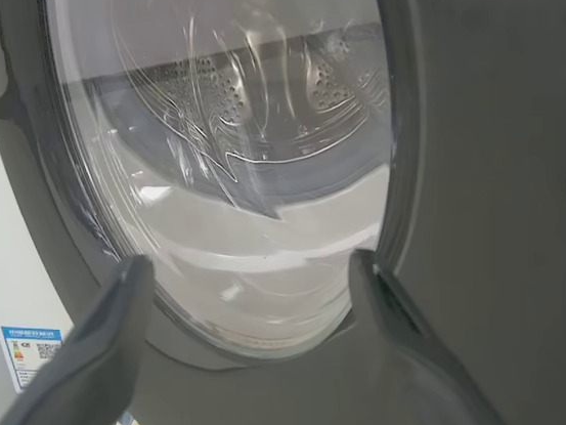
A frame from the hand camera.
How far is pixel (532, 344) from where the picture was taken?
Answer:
12.0 cm.
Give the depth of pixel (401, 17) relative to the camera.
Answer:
11.7 cm.
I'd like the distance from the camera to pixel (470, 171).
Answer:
11.9 cm.
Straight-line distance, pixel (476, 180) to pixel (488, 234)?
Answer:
1.3 cm.
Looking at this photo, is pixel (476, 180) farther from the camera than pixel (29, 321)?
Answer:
No.
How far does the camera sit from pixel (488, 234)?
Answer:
12.1 cm.
